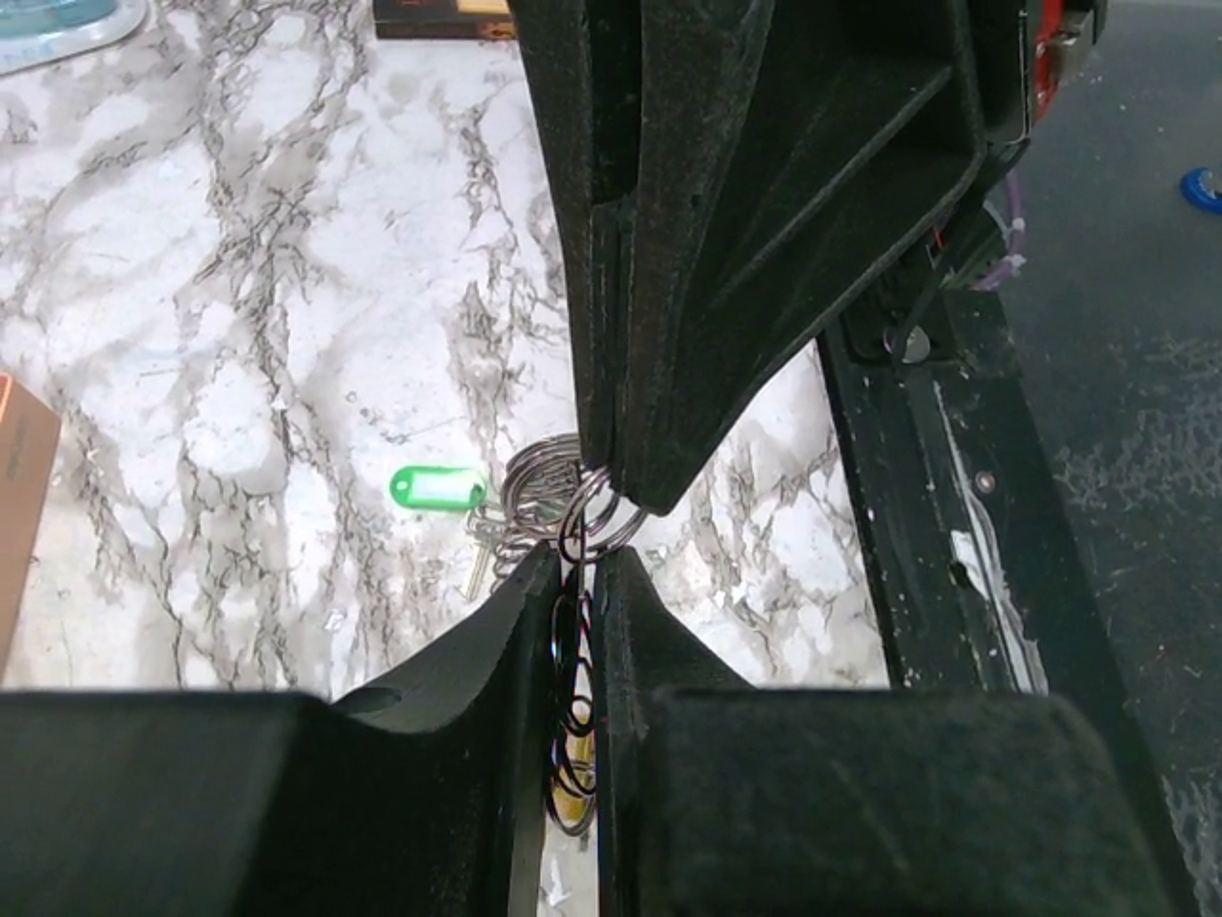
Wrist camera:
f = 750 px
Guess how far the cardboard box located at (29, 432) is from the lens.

350 mm.

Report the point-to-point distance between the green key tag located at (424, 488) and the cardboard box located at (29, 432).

184 mm.

